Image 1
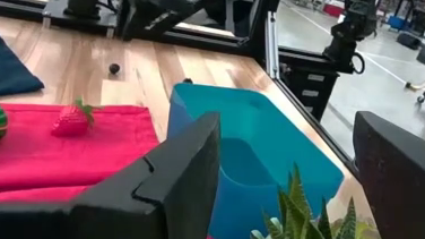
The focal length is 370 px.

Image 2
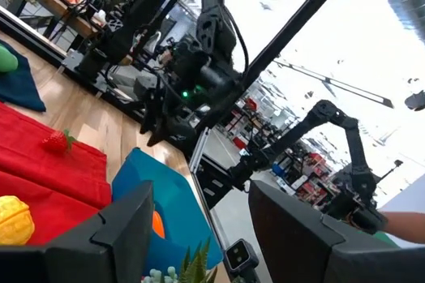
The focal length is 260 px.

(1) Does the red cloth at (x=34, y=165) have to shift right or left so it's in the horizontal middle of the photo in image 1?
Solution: Right
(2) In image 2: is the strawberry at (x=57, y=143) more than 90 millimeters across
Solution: No
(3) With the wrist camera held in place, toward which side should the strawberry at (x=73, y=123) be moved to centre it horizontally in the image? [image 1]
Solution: Right
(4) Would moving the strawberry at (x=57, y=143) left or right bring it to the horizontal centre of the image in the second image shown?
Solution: Right
